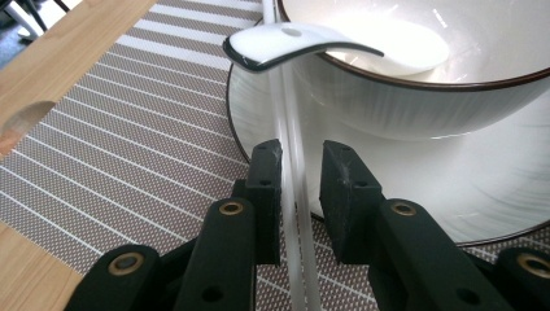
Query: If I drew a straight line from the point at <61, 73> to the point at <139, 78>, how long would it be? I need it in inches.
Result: 3.0 in or so.
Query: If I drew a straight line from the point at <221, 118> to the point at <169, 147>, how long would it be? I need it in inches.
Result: 1.5 in or so.
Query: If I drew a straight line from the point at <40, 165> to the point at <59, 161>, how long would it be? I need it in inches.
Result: 0.5 in or so.
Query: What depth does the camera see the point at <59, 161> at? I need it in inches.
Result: It's roughly 7.3 in from the lens.
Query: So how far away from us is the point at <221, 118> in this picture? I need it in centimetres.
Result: That's 18.2 cm.
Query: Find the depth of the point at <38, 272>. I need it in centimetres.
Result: The point at <38, 272> sits about 15.0 cm away.
